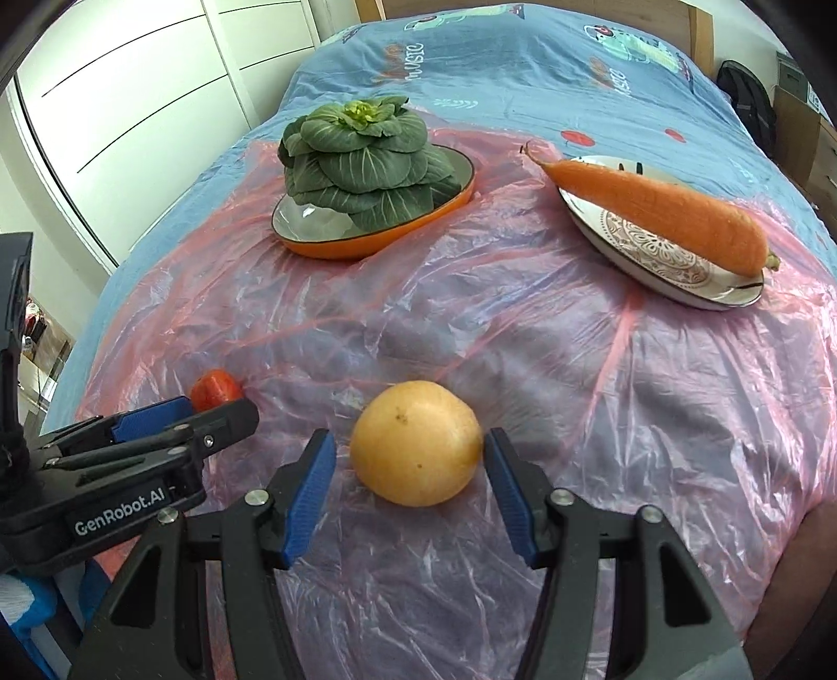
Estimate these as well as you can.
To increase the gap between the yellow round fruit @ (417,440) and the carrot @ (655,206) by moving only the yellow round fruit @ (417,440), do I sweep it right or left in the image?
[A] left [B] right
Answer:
[A]
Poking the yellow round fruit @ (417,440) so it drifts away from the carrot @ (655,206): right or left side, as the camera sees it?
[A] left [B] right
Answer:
[B]
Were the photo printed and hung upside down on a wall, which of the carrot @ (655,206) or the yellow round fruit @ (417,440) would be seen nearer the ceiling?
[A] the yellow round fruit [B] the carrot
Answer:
[A]
